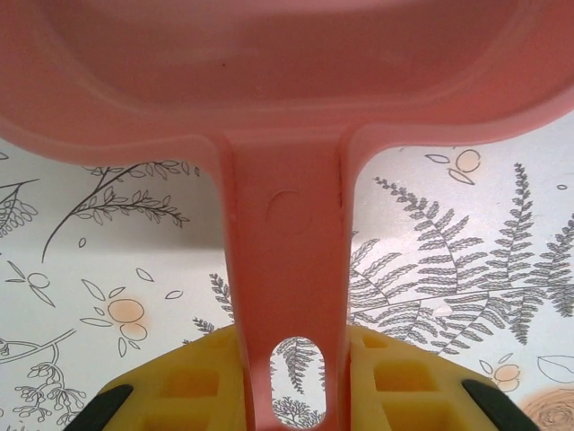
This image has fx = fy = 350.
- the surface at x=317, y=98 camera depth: 9.4 cm.
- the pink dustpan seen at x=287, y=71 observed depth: 9.2 cm.
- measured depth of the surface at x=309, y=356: 13.9 cm.
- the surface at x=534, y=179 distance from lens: 10.9 cm.
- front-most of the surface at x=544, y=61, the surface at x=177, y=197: The surface at x=544, y=61.
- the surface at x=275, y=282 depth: 7.1 cm.
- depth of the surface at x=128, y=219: 11.0 cm.
